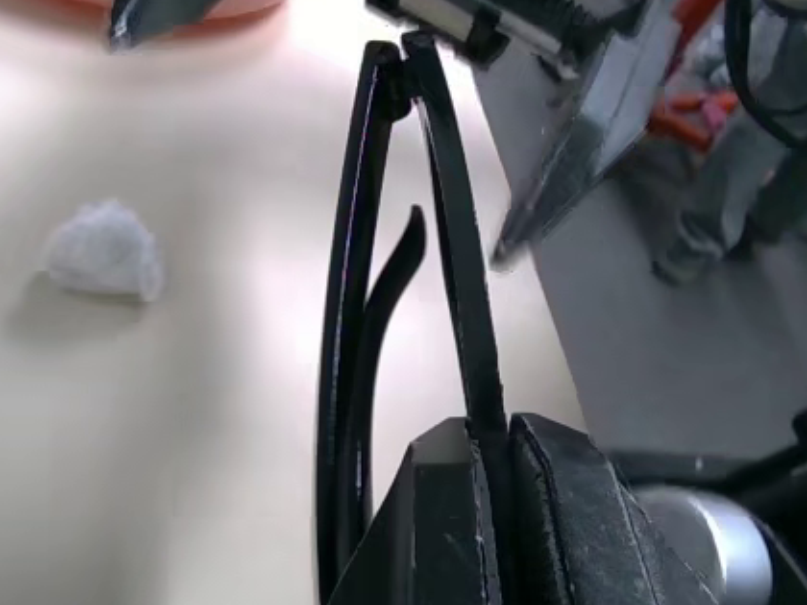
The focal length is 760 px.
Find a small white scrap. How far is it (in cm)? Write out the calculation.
Pixel: (102, 256)
Edge pixels: (50, 239), (160, 256)
Apparent span = √((160 - 50)² + (256 - 239)²) = 111 px
Real span ≈ 3.2 cm
Distance from the camera = focal length × real span / apparent span = 760 × 3.2 / 111 = 21.9 cm
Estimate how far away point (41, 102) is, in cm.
25.7
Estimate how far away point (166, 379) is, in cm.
21.3
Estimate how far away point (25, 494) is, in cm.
17.9
